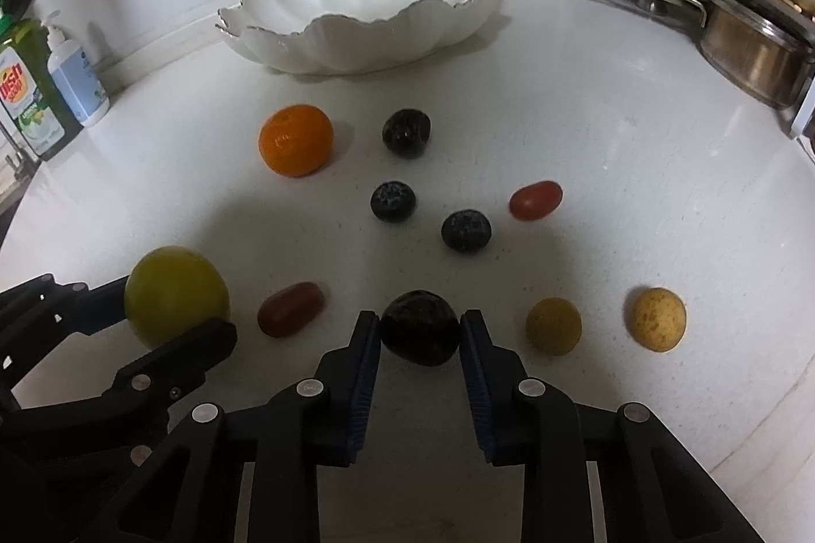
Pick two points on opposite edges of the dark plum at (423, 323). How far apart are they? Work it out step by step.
Actual size ≈ 2.5 cm
Edges: (405, 360), (438, 295)
Size in pixels = sqrt((438 - 405)^2 + (360 - 295)^2) = 73 px
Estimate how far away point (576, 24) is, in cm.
32.6
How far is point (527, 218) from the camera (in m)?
0.169
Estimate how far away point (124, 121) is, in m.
0.303
